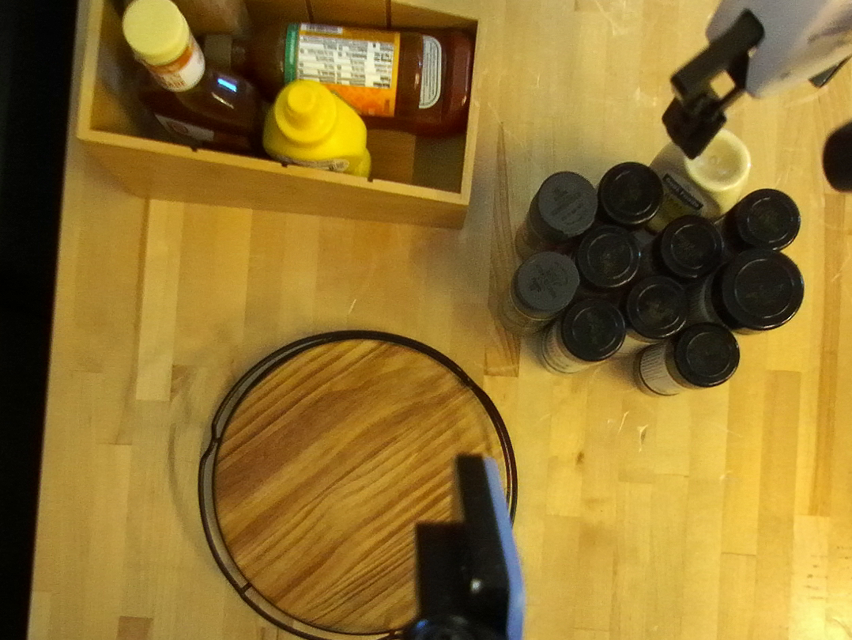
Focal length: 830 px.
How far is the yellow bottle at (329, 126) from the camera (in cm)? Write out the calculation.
Real size ≈ 7.1 cm
Edges: (267, 116), (366, 133)
Size in the image = √((366 - 267)² + (133 - 116)²) = 100 px
Distance = focal length · real size / size in the image = 830 · 7.1 / 100 = 58.9 cm
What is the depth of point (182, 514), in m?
0.67
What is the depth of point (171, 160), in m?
0.59
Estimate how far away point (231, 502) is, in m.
0.65
